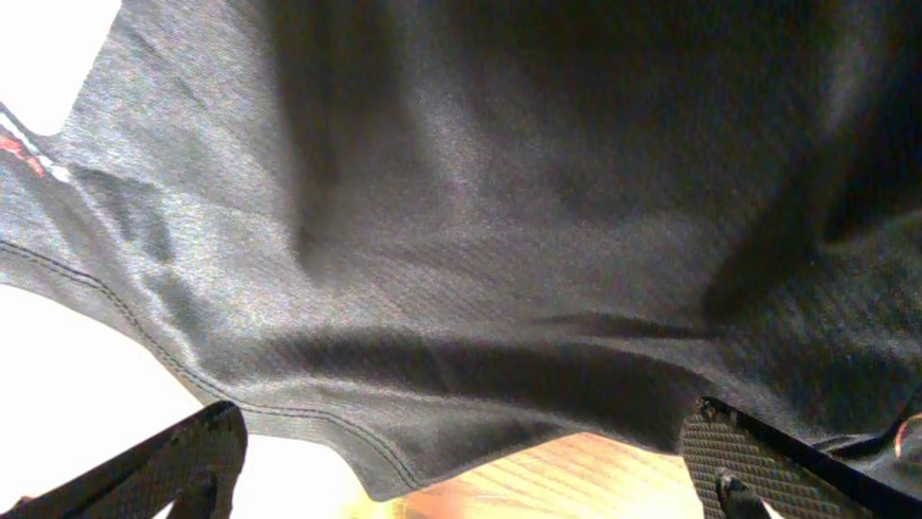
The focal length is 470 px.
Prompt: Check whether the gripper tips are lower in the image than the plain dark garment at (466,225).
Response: Yes.

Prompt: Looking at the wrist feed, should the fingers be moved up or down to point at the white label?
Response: Up.

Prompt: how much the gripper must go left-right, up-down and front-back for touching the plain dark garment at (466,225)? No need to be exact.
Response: 0 cm right, then 3 cm up, then 2 cm forward.

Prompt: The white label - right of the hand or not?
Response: No.

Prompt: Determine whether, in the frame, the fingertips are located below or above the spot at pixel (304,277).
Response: Below.

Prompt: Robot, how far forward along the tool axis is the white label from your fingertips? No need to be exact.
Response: ~2 cm.

